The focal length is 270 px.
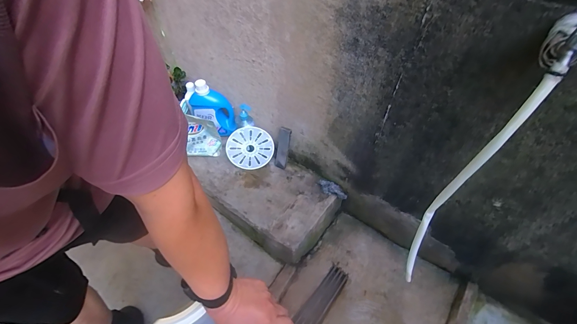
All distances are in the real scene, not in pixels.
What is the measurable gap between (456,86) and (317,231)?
2.383 ft

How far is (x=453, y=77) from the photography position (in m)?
0.672

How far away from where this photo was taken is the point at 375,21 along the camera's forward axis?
686 millimetres

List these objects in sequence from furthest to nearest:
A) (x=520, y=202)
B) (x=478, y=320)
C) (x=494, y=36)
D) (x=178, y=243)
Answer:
1. (x=478, y=320)
2. (x=520, y=202)
3. (x=494, y=36)
4. (x=178, y=243)

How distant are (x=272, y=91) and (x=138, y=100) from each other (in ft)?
2.965

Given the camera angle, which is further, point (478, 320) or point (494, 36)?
point (478, 320)

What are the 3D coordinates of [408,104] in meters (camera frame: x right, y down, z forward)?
(0.340, -0.164, 0.776)

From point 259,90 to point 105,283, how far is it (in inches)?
38.86

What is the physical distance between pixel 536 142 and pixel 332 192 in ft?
2.161

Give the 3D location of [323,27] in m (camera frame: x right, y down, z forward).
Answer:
(0.099, -0.380, 0.773)

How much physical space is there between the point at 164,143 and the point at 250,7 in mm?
787

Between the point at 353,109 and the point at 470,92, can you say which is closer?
the point at 470,92

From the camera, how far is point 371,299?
1.072 meters

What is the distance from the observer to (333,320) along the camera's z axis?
3.442 ft

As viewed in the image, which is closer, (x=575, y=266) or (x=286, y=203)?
(x=575, y=266)

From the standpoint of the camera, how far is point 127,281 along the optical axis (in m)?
1.103

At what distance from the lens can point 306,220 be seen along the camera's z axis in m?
1.090

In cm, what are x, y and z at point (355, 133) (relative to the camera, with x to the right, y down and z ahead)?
(23.2, -9.9, 95.0)

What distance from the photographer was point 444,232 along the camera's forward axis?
986 mm

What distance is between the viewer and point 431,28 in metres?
0.622

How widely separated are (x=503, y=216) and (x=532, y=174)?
0.588 feet

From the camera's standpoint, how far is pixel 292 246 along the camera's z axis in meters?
1.025

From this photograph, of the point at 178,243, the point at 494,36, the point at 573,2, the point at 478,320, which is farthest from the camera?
the point at 478,320
